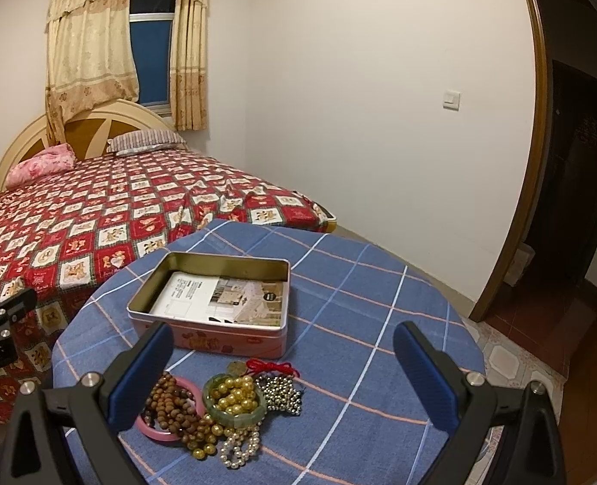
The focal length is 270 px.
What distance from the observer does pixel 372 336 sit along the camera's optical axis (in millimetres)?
326

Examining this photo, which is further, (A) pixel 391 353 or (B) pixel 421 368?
(A) pixel 391 353

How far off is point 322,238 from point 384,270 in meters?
0.151

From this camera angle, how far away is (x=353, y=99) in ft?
4.728

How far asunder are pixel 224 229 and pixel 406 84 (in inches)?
50.16

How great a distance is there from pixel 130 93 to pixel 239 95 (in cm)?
107.7

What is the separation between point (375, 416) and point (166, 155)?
5.847 feet

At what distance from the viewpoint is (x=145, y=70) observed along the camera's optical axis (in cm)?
168.0

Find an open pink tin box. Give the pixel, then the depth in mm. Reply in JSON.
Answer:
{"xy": [214, 301], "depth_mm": 366}

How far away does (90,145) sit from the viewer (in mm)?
1567

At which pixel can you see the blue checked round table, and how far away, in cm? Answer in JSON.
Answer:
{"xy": [354, 320], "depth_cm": 35.3}

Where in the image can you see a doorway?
(568, 195)

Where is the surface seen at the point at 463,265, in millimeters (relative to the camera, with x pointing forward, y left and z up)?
(1193, -878, -118)

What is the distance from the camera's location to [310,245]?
52.6 centimetres

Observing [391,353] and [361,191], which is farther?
[361,191]

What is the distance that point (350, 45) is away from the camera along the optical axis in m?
1.304

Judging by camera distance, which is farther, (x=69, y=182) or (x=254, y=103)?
(x=254, y=103)

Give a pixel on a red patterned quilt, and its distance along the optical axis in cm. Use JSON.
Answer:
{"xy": [87, 222], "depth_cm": 54.7}

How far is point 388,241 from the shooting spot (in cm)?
156.1

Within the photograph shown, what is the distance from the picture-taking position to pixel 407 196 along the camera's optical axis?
4.495 feet

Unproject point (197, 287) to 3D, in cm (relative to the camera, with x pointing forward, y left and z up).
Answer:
(39.1, 15.9, -7.0)
